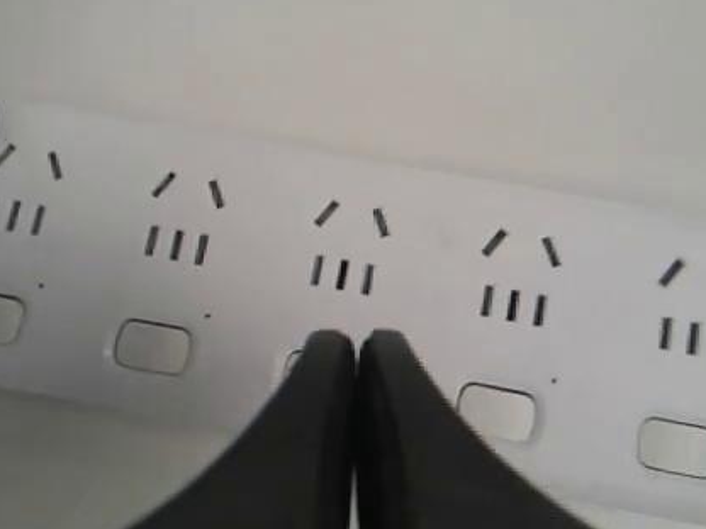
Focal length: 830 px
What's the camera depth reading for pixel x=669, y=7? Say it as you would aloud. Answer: Twenty-three centimetres.
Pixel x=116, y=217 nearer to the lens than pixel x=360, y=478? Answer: No.
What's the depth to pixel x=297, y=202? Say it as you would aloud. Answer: Twenty-one centimetres.
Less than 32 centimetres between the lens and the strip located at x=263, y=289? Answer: Yes.
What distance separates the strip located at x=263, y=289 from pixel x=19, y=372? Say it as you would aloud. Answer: Six centimetres.
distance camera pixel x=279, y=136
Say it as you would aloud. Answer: Twenty-three centimetres.
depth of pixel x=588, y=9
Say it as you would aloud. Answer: Twenty-three centimetres.
